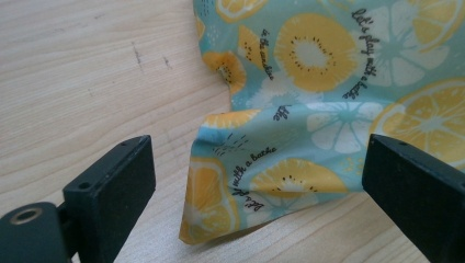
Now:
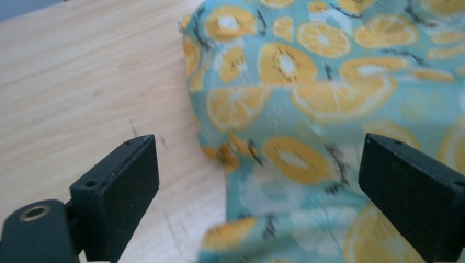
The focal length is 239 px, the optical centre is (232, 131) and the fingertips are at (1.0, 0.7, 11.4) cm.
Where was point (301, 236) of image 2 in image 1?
[316, 127]
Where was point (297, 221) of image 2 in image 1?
[314, 108]
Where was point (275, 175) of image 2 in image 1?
[286, 87]
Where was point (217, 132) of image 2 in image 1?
[226, 29]
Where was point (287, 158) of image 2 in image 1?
[304, 54]
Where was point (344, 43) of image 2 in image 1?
out of view
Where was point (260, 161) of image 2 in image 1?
[270, 72]
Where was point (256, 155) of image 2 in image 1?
[266, 60]
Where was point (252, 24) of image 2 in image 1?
out of view
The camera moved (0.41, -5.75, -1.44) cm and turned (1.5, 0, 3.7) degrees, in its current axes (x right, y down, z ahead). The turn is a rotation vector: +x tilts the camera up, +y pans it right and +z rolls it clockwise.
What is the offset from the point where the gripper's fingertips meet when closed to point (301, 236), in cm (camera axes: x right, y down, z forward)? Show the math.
In image 1: (316, 127)
Lens distortion: small
Corrected for the turn = (316, 127) rotated by (-1.5, 0, -3.7) degrees = (316, 128)
Shift in y = 128 − 236 = -108 px
Pixels from centre = 128 − 131 = -3 px
Depth = (focal length × move down − pixels from centre × move ahead) ÷ shift = (239 × (-5.75) − (-3) × (-1.44)) ÷ (-108) = (-1374.25 − 4.32) ÷ (-108) = -1378.57 ÷ (-108) = 12.8 cm
Right of the camera = (x − centre x) × depth ÷ focal length = (301 − 232) × 12.8 ÷ 239 = 3.7 cm
Down from the camera = (y − centre y) × depth ÷ focal length = (236 − 131) × 12.8 ÷ 239 = 5.6 cm
From the fingertips = (right, down, depth) − fingertips = (3.7, 5.6, 12.8) − (1.0, 0.7, 11.4) = (2.7, 4.9, 1.4) cm
Is that point where the fingertips would close? no
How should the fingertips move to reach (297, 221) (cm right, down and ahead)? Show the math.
In image 1: (314, 108)
Lens distortion: small
Corrected for the turn = (314, 108) rotated by (-1.5, 0, -3.7) degrees = (312, 109)
Shift in y = 109 − 221 = -112 px
Pixels from centre = 109 − 131 = -22 px
Depth = (focal length × move down − pixels from centre × move ahead) ÷ shift = (239 × (-5.75) − (-22) × (-1.44)) ÷ (-112) = (-1374.25 − 31.68) ÷ (-112) = -1405.93 ÷ (-112) = 12.6 cm
Right of the camera = (x − centre x) × depth ÷ focal length = (297 − 232) × 12.6 ÷ 239 = 3.4 cm
Down from the camera = (y − centre y) × depth ÷ focal length = (221 − 131) × 12.6 ÷ 239 = 4.7 cm
From the fingertips = (right, down, depth) − fingertips = (3.4, 4.7, 12.6) − (1.0, 0.7, 11.4) = (2.4, 4.0, 1.2) cm
Is that point where the fingertips would close? no
